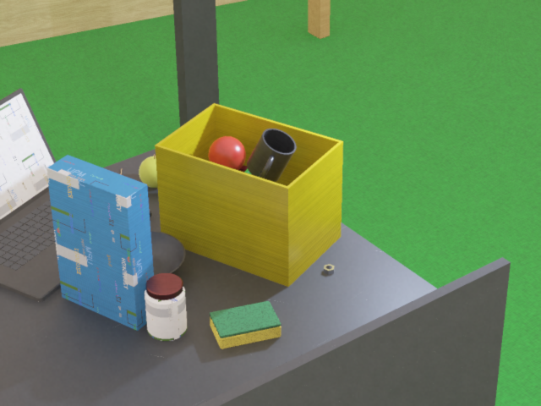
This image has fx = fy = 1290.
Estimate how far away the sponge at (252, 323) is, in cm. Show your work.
Physical size ≈ 11.7 cm
Opposite edges: (213, 331), (277, 318)
Size in pixels = √((277 − 213)² + (331 − 318)²) = 65 px
Distance = focal length × physical size / size in pixels = 1290 × 11.7 / 65 = 232.2 cm
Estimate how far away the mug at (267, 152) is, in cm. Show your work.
Physical size ≈ 6.9 cm
Opposite edges: (255, 146), (287, 164)
Size in pixels = √((287 − 255)² + (164 − 146)²) = 37 px
Distance = focal length × physical size / size in pixels = 1290 × 6.9 / 37 = 240.6 cm
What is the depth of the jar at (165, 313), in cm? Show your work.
Physical size ≈ 12.1 cm
Opposite edges: (163, 273), (168, 340)
Size in pixels = √((168 − 163)² + (340 − 273)²) = 67 px
Distance = focal length × physical size / size in pixels = 1290 × 12.1 / 67 = 233.0 cm
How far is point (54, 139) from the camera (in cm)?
417.6
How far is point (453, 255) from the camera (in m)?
3.598
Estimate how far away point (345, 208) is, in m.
3.811
